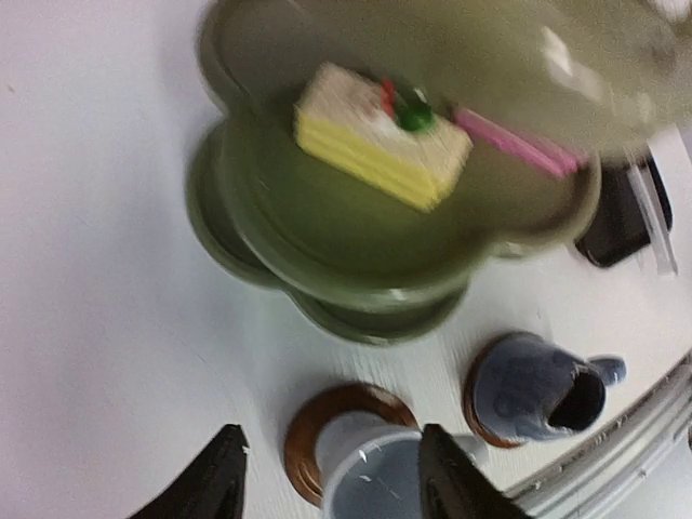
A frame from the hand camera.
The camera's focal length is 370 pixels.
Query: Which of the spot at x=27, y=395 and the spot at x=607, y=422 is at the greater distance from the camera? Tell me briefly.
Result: It would be the spot at x=607, y=422.
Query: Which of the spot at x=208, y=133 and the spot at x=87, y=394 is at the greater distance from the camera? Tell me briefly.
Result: It would be the spot at x=208, y=133.
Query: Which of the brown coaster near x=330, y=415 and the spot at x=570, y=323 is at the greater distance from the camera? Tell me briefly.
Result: It would be the spot at x=570, y=323.
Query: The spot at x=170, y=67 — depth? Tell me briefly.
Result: The depth is 306 mm.
